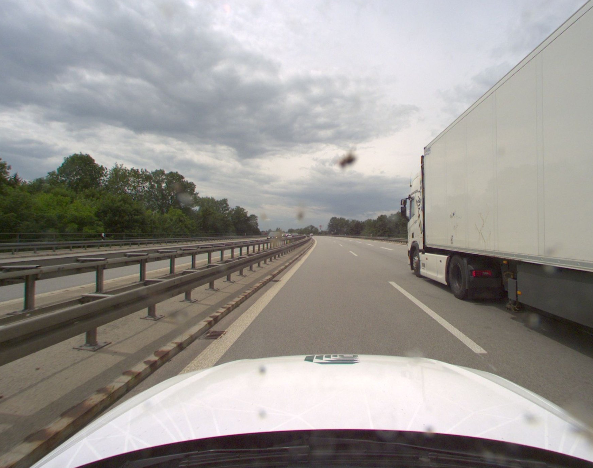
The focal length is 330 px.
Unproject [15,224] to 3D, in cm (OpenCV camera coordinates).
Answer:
(-2690, -95, 3450)

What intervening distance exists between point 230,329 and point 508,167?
512cm

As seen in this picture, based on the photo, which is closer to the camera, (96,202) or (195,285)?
(195,285)

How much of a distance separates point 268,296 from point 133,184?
8368cm

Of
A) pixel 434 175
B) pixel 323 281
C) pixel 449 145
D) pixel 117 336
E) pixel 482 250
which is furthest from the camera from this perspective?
pixel 323 281

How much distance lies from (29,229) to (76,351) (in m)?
37.9

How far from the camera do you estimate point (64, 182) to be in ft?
260

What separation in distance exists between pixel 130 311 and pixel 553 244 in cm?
541

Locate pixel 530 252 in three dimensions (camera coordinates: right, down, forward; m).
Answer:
(3.32, 0.27, 4.32)

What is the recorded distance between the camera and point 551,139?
12.7ft

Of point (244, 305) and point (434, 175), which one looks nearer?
point (244, 305)

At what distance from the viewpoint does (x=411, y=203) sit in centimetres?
1064

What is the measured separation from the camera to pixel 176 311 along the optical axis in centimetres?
592

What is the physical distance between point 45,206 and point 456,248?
46.5 m

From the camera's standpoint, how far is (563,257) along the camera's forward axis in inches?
146

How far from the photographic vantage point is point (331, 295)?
791cm

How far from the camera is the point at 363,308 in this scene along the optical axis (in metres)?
6.56

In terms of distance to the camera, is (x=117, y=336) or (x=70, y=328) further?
(x=117, y=336)

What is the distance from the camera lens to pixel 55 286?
25.4 ft

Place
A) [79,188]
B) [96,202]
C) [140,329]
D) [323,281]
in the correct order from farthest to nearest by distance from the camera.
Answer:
[79,188] > [96,202] > [323,281] > [140,329]

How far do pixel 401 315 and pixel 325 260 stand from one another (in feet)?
40.7

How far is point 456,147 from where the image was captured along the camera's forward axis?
698 centimetres

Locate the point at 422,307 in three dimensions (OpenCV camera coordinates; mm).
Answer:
(2559, 1456, 6367)
